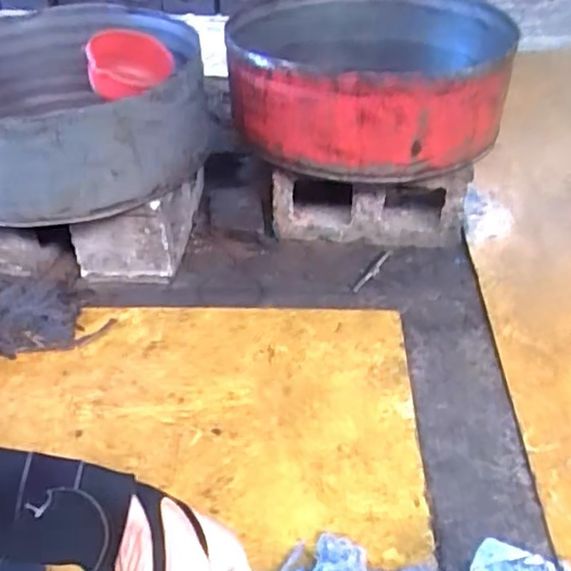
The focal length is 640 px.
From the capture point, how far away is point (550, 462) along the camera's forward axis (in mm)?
900

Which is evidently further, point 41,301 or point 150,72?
point 150,72

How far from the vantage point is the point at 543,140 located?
1.625 m

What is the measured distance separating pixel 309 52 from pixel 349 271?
0.524 meters

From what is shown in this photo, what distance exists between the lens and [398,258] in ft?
4.113

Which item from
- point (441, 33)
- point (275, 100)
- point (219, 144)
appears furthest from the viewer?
point (219, 144)

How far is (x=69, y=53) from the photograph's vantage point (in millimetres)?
1361

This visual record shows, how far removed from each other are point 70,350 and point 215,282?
292 millimetres

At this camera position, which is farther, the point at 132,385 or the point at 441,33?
the point at 441,33

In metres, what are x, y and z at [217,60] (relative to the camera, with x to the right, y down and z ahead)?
(-0.284, -0.936, 2.629)

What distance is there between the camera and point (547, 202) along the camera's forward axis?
1374 millimetres

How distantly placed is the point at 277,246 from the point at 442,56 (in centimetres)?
55.8

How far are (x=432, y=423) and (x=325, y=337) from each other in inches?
9.07

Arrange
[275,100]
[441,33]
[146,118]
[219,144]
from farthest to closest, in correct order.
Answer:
[219,144] → [441,33] → [275,100] → [146,118]

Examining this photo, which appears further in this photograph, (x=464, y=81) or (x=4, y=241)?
(x=4, y=241)

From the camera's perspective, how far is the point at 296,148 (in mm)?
1159

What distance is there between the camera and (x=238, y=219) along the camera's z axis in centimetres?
128.5

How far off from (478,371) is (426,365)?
8.2 centimetres

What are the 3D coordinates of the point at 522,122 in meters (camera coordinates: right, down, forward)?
(0.626, -0.429, 1.684)

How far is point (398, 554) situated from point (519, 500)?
18.6cm

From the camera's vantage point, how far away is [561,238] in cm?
126.2

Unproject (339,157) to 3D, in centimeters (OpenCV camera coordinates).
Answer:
(9.7, -22.9, 113.9)

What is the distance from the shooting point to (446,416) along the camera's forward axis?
968 millimetres
